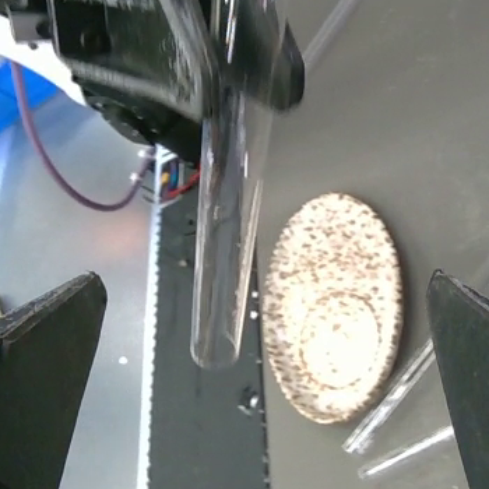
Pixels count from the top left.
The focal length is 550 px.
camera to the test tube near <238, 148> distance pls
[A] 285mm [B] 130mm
B

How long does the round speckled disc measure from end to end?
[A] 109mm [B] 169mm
B

